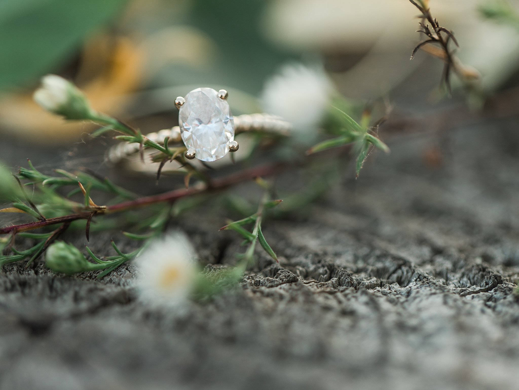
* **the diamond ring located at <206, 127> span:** 2.0 cm
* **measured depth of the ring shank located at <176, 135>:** 6.9 cm
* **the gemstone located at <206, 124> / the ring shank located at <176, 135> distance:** 0.4 cm
